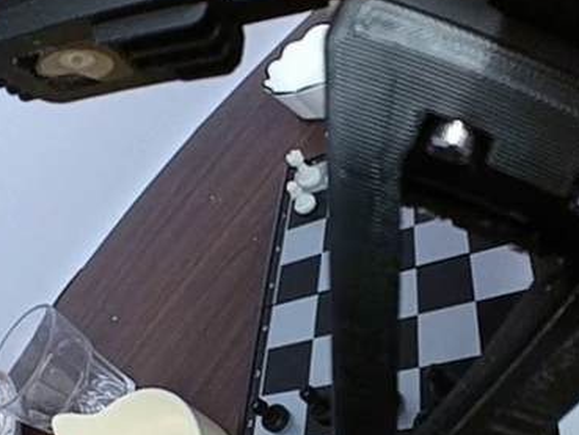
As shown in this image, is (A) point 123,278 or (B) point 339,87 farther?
(A) point 123,278

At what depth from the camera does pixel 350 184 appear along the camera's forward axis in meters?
0.068

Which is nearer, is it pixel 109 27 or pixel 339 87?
pixel 339 87

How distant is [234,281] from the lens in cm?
39.6

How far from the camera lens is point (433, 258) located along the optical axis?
285 millimetres

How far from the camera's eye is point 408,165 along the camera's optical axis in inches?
2.66

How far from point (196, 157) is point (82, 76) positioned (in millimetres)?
478

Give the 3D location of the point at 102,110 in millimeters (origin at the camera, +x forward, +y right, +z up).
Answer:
(587, -217, 127)

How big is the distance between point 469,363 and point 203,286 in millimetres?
240

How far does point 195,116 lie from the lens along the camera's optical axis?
2.165 feet

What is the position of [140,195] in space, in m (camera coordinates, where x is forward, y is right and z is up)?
(0.603, -0.174, 0.028)

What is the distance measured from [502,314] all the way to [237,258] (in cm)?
22.7

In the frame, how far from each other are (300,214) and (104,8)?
29.8 cm

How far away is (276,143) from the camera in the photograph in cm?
50.3

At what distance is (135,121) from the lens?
61.3cm

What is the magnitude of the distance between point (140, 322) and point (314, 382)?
8.30 inches

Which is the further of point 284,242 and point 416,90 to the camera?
point 284,242

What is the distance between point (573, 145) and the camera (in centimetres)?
5.9

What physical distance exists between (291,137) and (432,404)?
1.052 ft

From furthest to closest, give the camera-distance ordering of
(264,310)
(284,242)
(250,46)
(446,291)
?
(250,46) > (284,242) > (264,310) > (446,291)

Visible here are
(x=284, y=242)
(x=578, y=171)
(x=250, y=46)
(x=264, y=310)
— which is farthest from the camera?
(x=250, y=46)

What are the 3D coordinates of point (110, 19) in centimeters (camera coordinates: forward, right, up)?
(8.9, -3.3, 3.6)

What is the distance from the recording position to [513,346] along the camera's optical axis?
0.250 ft
